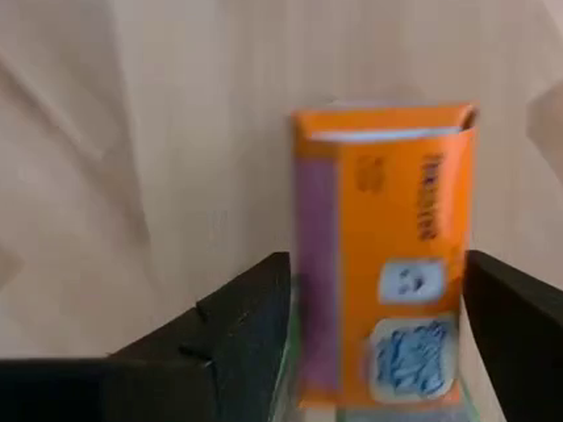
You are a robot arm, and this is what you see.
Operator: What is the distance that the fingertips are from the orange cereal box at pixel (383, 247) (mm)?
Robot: 19mm
